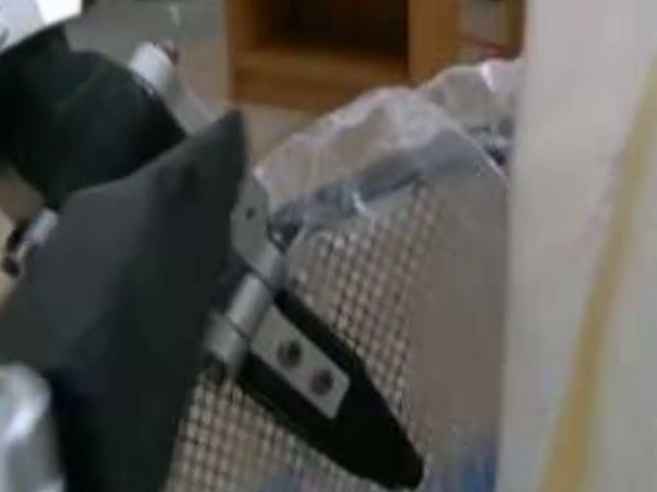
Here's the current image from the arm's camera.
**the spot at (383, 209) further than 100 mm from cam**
Yes.

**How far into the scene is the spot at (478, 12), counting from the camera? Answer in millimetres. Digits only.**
2109

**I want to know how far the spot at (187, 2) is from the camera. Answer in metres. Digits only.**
2.112

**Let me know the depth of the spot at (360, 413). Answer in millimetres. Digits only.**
218

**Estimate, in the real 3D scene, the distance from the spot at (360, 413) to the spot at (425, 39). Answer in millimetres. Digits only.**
1314

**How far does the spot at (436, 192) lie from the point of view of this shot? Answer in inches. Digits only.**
8.4

